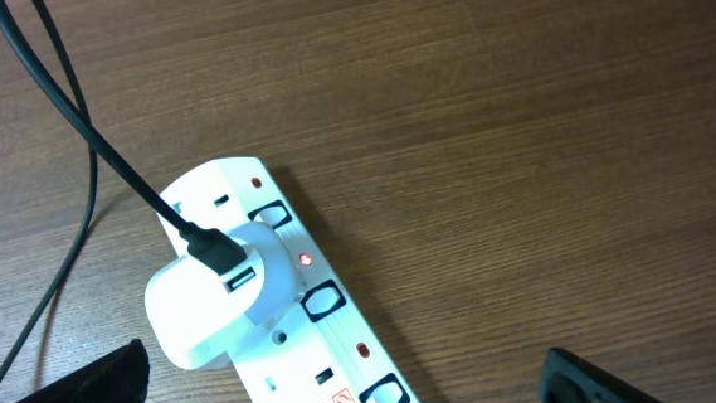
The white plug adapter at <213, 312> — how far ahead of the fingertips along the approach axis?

Approximately 6.9 cm.

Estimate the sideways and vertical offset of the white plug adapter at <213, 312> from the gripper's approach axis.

5.6 cm left, 3.8 cm down.

